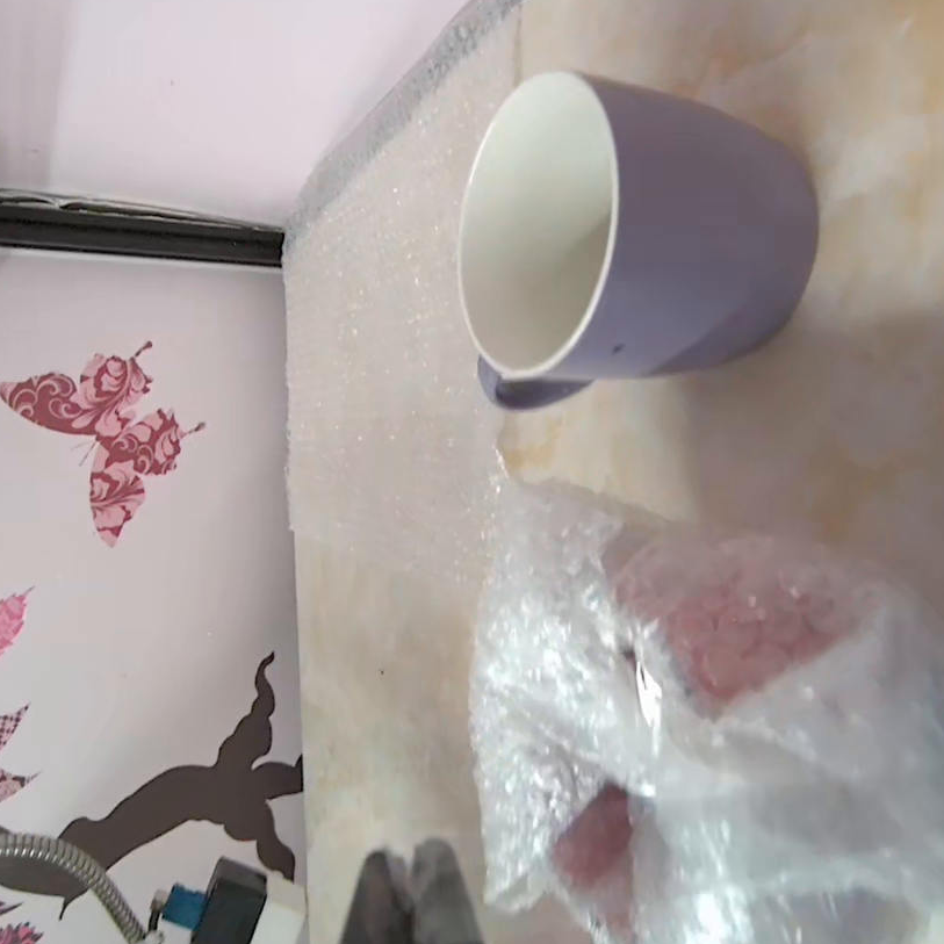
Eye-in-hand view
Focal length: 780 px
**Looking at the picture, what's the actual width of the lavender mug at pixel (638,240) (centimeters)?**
Roughly 11.4 centimeters.

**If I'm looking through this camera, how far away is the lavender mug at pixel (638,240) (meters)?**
Looks like 0.208 meters.

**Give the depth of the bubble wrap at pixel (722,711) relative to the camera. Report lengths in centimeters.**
The depth is 16.4 centimeters.

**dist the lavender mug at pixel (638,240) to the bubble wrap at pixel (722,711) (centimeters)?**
Around 11.3 centimeters, point to point.

